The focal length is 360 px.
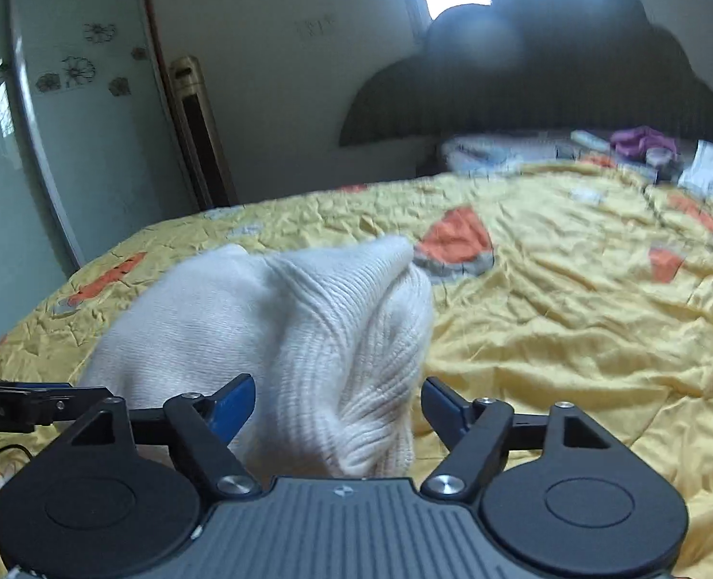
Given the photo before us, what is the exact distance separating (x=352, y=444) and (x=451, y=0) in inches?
62.00

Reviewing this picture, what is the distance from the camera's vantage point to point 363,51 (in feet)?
3.854

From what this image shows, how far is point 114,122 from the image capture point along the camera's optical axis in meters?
1.004

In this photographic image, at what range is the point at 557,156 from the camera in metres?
0.787

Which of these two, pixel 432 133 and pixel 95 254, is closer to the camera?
pixel 95 254

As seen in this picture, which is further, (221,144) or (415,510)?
(221,144)

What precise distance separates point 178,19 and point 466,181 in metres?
1.494

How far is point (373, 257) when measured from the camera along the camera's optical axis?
0.231 m

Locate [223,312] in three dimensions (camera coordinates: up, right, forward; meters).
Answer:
(-0.015, -0.087, 0.223)

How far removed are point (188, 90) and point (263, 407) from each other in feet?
4.604

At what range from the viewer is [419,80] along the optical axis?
3.929ft

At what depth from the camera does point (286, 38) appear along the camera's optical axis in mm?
1162

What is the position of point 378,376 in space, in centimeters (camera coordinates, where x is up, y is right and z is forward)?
(-4.0, 1.0, 16.4)

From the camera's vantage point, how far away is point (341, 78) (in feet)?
4.053

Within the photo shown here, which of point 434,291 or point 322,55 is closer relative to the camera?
point 434,291

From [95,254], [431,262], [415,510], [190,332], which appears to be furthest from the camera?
[95,254]

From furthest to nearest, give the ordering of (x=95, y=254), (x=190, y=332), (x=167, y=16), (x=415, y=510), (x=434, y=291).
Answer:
1. (x=167, y=16)
2. (x=95, y=254)
3. (x=434, y=291)
4. (x=190, y=332)
5. (x=415, y=510)

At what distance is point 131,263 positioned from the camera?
0.574 meters

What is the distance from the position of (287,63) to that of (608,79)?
1.356 metres

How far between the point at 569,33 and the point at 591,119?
1.249 ft

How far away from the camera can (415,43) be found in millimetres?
1139

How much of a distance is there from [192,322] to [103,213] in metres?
1.125

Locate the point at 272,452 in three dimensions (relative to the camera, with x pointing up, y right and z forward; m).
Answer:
(-0.060, -0.031, 0.120)
